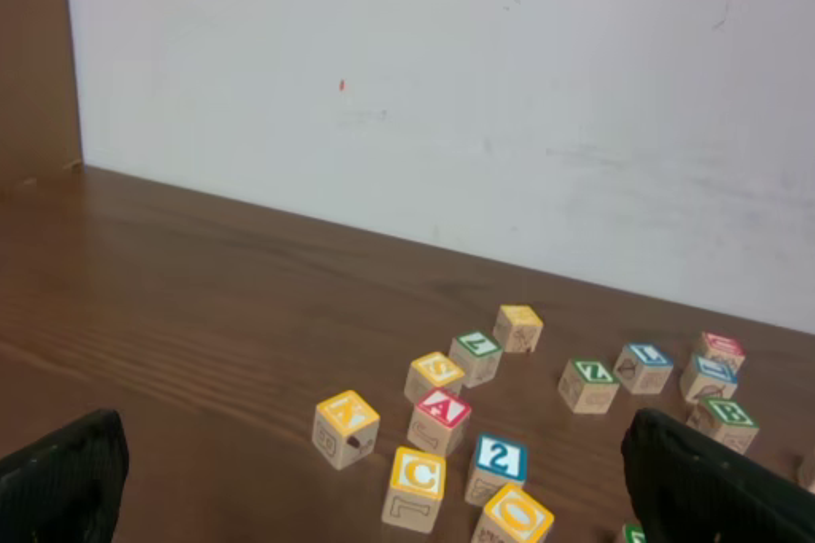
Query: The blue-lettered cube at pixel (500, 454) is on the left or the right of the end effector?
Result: right
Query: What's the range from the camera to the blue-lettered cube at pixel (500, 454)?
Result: 310 millimeters
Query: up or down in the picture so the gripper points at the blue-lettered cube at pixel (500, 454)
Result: down
